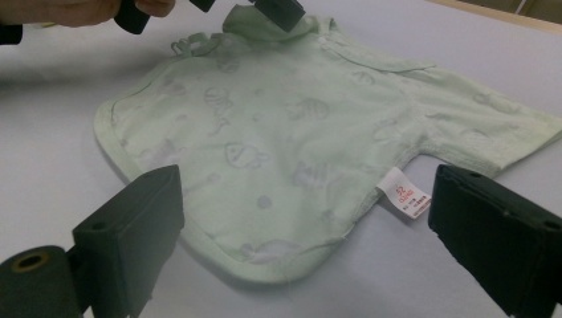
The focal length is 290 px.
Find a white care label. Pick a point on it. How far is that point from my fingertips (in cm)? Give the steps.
Where the fingertips would meet: at (303, 175), depth ≈ 11.2 cm
White care label: at (404, 192), depth ≈ 16.1 cm
Ahead = object depth − fingertip depth = 16.1 − 11.2 = 4.9 cm
Right of the fingertips ≈ 6.1 cm
Down from the fingertips ≈ 1.3 cm
Distance = √(ahead² + right² + down²) = √(4.9² + 6.1² + 1.3²) = 7.9 cm
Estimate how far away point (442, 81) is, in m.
0.24
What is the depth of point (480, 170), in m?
0.17
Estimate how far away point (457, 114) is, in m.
0.21
